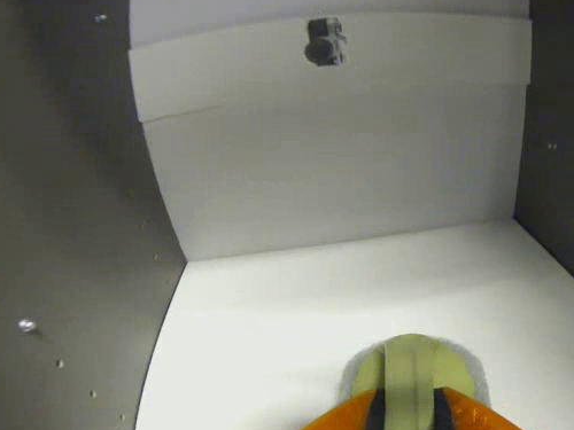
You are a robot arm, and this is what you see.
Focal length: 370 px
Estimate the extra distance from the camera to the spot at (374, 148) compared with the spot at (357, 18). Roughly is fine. about 2 in
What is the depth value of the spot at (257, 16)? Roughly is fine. about 10 in
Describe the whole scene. The view looks into a box-like space with a white floor, a pale back wall and dark grey side walls dotted with small metal fasteners. A small dark and grey fixture is mounted high on the back wall. At the bottom of the view, orange and black gripper parts are in front of a rounded pale yellow-green object.
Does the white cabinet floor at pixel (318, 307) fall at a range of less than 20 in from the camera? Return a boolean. true
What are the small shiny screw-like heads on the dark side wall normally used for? They are normally used to fasten parts or panels together.
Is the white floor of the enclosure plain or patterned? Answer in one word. Plain
